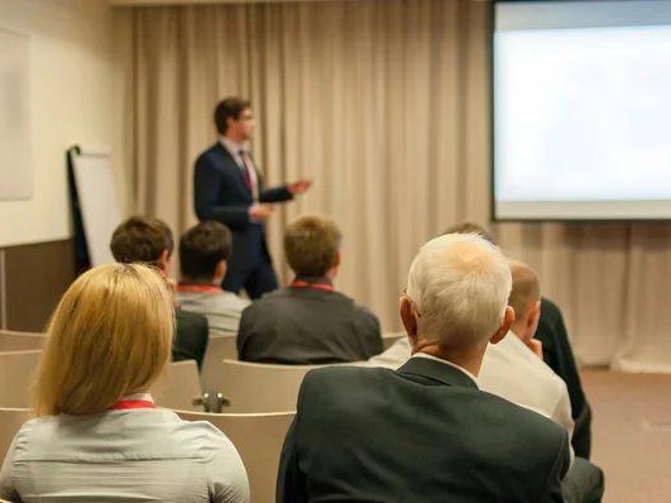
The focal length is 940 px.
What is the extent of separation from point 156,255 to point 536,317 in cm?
142

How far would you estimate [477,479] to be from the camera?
139 cm

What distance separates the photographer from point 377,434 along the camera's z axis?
144cm

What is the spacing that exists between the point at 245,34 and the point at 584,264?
280 cm

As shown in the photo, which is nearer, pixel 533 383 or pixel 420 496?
pixel 420 496

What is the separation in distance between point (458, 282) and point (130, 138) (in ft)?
18.4

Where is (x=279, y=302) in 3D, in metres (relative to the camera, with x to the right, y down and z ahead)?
(-0.18, 0.17, 3.12)

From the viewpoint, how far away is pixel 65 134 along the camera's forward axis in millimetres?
6018

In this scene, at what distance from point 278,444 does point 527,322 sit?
75cm

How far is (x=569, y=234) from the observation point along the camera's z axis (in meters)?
6.28

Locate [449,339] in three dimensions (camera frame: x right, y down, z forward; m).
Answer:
(0.19, 0.14, 1.54)

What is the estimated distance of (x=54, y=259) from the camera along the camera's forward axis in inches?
231

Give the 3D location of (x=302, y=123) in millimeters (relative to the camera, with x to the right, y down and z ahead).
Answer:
(-229, -893, 6583)

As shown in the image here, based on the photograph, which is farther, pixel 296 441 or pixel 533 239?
pixel 533 239

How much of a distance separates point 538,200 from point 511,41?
105 centimetres

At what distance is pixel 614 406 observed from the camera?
207 inches

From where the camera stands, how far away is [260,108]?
6.67 metres

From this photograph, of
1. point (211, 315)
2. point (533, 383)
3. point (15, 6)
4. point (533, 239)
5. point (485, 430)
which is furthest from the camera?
point (533, 239)

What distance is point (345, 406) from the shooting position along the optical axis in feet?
4.82

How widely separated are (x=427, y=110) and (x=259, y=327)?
3660 millimetres

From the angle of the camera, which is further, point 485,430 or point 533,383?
point 533,383

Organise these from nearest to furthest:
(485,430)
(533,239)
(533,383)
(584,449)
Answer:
(485,430)
(533,383)
(584,449)
(533,239)

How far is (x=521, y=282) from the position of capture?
2.43 m
